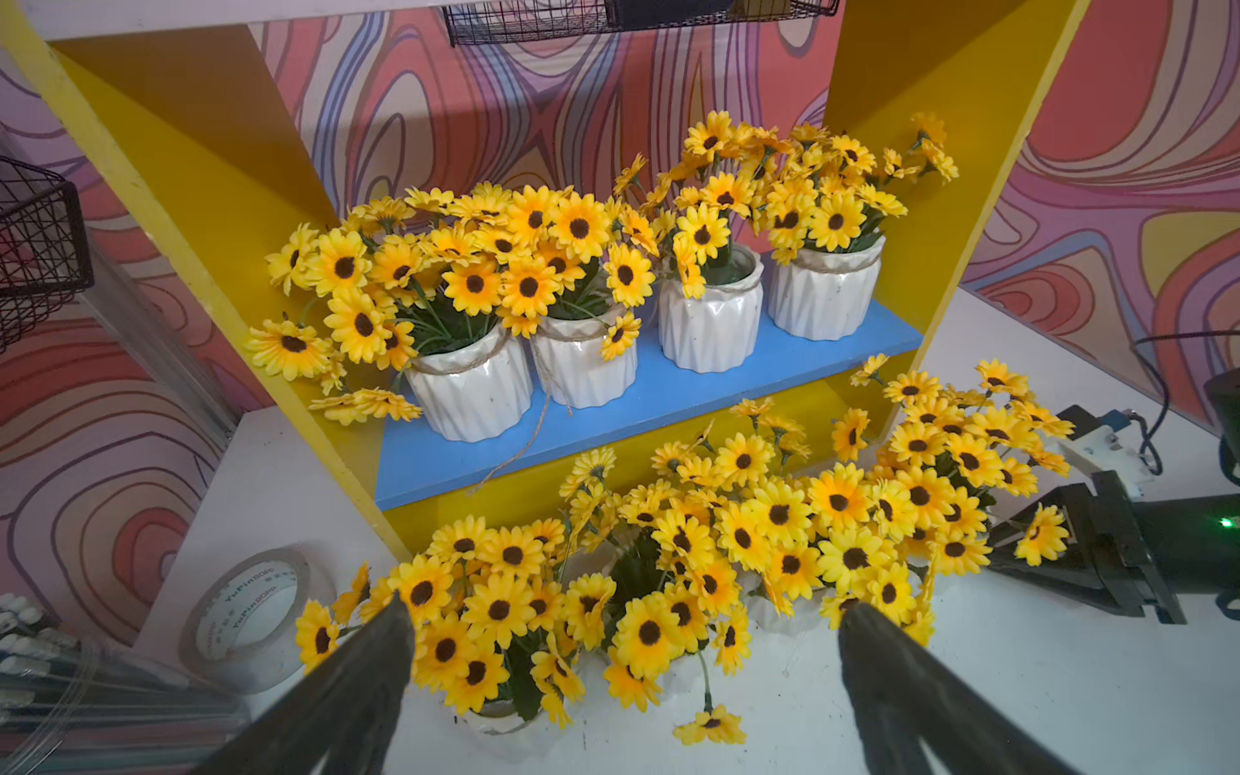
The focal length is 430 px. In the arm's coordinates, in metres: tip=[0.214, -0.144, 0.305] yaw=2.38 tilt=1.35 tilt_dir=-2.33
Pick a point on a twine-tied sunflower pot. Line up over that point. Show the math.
Twine-tied sunflower pot: pixel (471, 385)
Where the gripper would land: below the picture
Gap right in the picture ≈ -0.111 m
Gap up in the picture ≈ 0.199 m
Picture right, in the arm's axes = (cos(yaw), sin(yaw)) = (cos(2.38), sin(2.38)) = (-0.724, 0.690)
Picture up, in the arm's axes = (-sin(yaw), cos(yaw)) = (-0.690, -0.724)
Move = gap right · picture right + gap up · picture up = -0.111 · (-0.724, 0.690) + 0.199 · (-0.690, -0.724) = (-0.057, -0.221) m
Goal = tip + move = (0.214, -0.144) + (-0.057, -0.221) = (0.157, -0.365) m
Length of the move = √((-0.057)² + (-0.221)²) = 0.228 m
Already lined up (within 0.02 m)? 0.228 ≥ 0.02, so no
